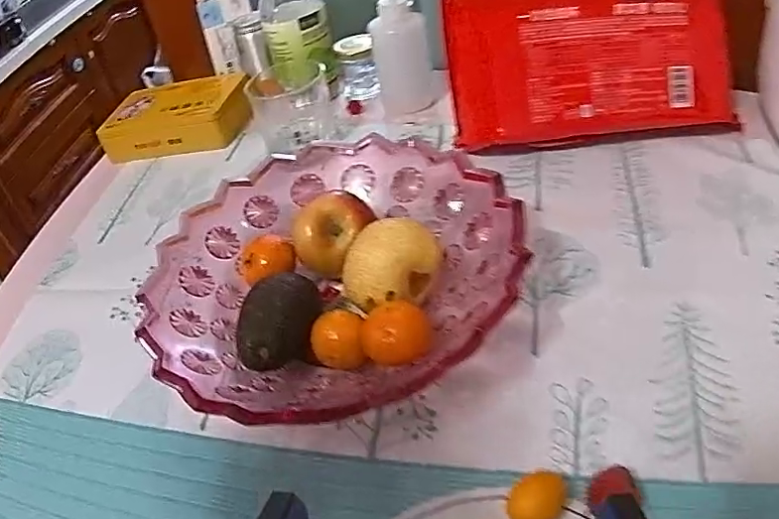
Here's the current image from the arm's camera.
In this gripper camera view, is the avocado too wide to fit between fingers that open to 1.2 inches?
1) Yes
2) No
1) Yes
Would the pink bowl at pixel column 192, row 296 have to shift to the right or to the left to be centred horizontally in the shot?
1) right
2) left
1) right
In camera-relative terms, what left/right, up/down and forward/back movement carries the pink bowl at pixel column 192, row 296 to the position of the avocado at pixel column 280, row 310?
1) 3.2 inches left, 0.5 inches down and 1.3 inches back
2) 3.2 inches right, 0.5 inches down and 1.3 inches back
2) 3.2 inches right, 0.5 inches down and 1.3 inches back
